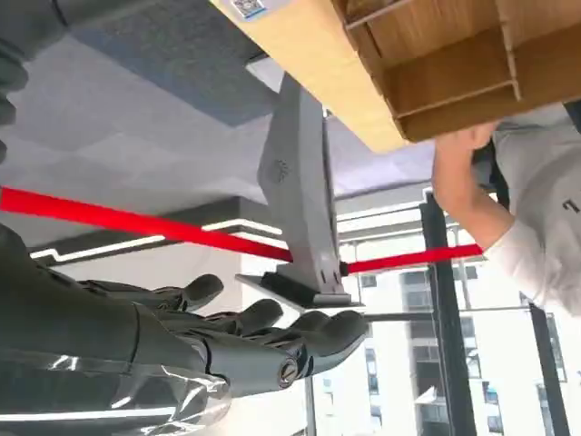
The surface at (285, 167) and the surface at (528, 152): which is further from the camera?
the surface at (285, 167)
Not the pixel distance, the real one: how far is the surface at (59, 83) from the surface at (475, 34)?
approx. 189 centimeters
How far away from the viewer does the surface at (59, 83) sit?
approx. 172 centimeters
